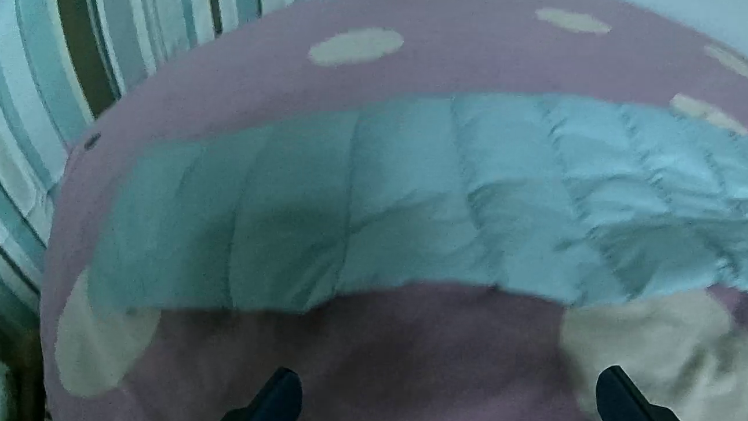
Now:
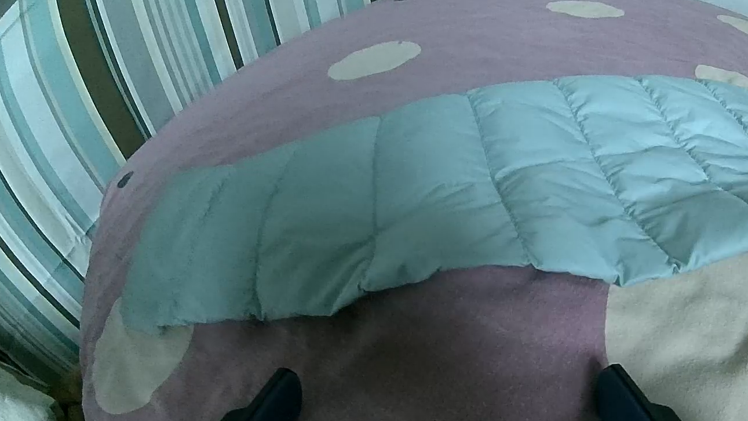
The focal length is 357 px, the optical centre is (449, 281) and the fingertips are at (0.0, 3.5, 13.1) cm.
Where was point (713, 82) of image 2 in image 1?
[687, 117]
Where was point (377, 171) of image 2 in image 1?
[353, 168]
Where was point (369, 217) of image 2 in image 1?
[343, 216]
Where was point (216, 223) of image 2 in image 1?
[188, 203]
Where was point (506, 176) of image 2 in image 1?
[478, 189]
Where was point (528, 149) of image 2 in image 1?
[502, 164]
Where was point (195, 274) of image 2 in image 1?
[165, 256]
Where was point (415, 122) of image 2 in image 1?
[394, 120]
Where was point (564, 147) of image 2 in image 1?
[536, 165]
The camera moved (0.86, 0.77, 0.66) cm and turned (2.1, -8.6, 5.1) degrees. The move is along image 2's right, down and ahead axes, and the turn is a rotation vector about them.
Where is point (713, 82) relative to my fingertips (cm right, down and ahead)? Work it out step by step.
Match in image 1: (687, 117)
Lens distortion: too large to triangulate
Estimated depth ≈ 16.7 cm
Right of the camera ≈ 18.4 cm
Down from the camera ≈ -13.9 cm
Offset = (right, down, depth) − fingertips = (18.4, -13.9, 16.7) − (0.0, 3.5, 13.1) = (18.4, -17.4, 3.6) cm
Between the fingers? no
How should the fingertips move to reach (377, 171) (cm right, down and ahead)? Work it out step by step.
Match in image 1: (353, 168)
Lens distortion: too large to triangulate
Estimated depth ≈ 15.4 cm
Right of the camera ≈ -3.3 cm
Down from the camera ≈ -5.0 cm
Offset = (right, down, depth) − fingertips = (-3.3, -5.0, 15.4) − (0.0, 3.5, 13.1) = (-3.3, -8.5, 2.3) cm
Between the fingers? no
